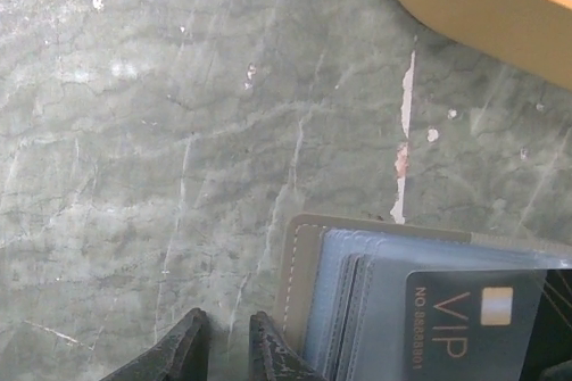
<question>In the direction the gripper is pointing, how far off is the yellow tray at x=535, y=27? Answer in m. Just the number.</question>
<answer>0.04</answer>
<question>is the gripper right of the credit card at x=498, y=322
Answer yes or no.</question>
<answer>No</answer>
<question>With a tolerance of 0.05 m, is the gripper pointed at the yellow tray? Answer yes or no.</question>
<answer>No</answer>
